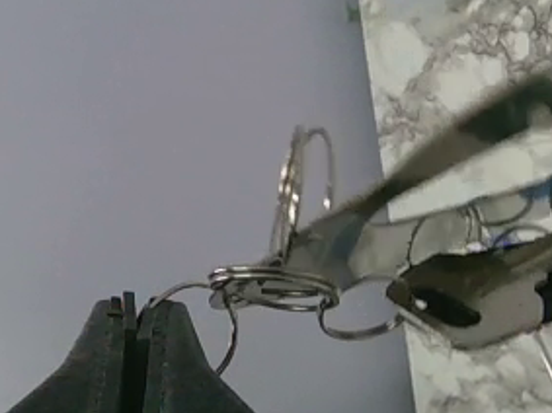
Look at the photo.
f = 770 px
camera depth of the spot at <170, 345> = 11.1cm.
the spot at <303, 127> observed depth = 90.8cm.
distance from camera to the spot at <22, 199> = 83.5cm.
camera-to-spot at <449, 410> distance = 77.7cm.
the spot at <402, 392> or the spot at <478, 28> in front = The spot at <478, 28>.
